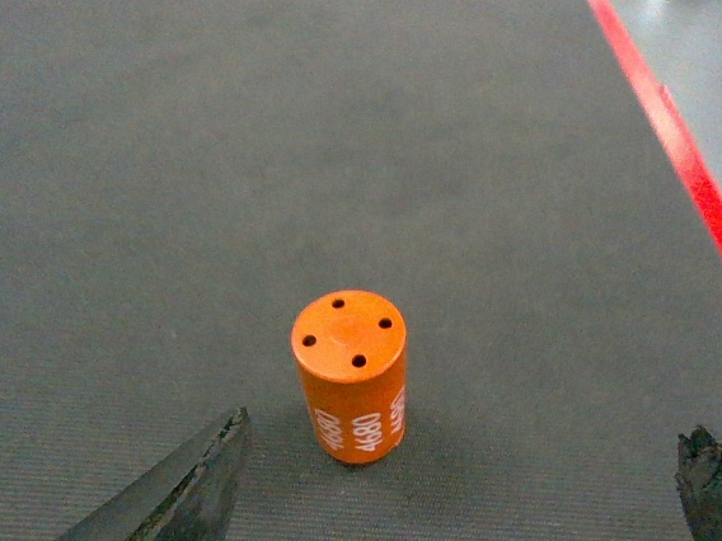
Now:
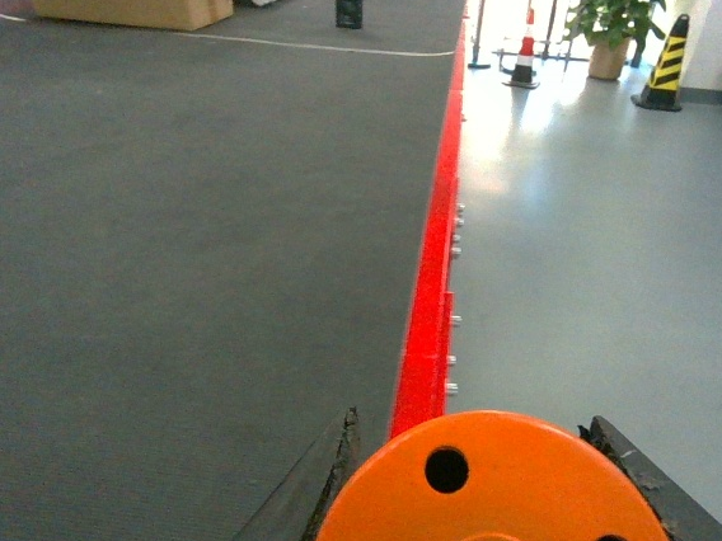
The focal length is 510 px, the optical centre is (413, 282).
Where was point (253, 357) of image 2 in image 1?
[584, 391]
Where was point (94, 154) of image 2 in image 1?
[171, 68]
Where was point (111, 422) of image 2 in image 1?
[443, 536]
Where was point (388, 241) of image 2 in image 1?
[639, 185]
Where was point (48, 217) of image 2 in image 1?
[157, 168]
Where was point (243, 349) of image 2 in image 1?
[561, 378]
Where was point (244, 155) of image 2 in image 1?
[371, 63]
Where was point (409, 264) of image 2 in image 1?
[693, 220]
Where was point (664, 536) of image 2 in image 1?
on the gripper
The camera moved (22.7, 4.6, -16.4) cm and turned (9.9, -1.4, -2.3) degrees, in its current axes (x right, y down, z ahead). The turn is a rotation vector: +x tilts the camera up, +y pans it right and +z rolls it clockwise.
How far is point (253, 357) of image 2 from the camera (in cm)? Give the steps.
Same point in image 1: (584, 391)
Lens distortion: small
Without the rotation = (584, 391) rotated by (-9.9, 1.4, 2.3) degrees = (601, 497)
Parallax in x = 601 - 253 = 348 px
Pixels from centre = 601 - 413 = 188 px
Depth = (focal length · move right - pixels from centre · move ahead) / parallax = (510 · 22.7 - 188 · (-16.4)) / 348 = (11577 - (-3083.2)) / 348 = 14660.2 / 348 = 42.1 cm
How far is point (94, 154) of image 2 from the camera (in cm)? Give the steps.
Same point in image 1: (171, 68)
Lens distortion: small
Without the rotation = (171, 68) rotated by (-9.9, 1.4, 2.3) degrees = (205, 159)
Parallax in x = 205 - 94 = 111 px
Pixels from centre = 205 - 413 = -208 px
Depth = (focal length · move right - pixels from centre · move ahead) / parallax = (510 · 22.7 - (-208) · (-16.4)) / 111 = (11577 - 3411.2) / 111 = 8165.8 / 111 = 73.6 cm
